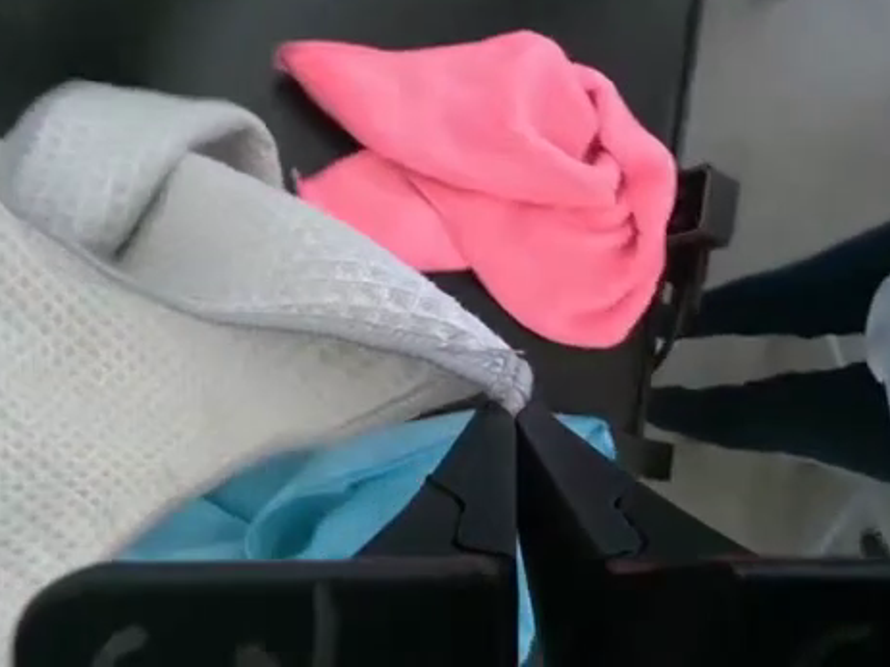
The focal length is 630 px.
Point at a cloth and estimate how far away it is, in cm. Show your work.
Location: (509, 184)
Opposite edges: (284, 46), (663, 251)
Size in pixels = sqrt((663 - 284)^2 + (251 - 46)^2) = 431 px
Real size ≈ 23.6 cm
Distance = focal length * real size / size in pixels = 630 * 23.6 / 431 = 34.5 cm
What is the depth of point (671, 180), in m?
0.362
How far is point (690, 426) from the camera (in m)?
1.108
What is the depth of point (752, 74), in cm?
149.2
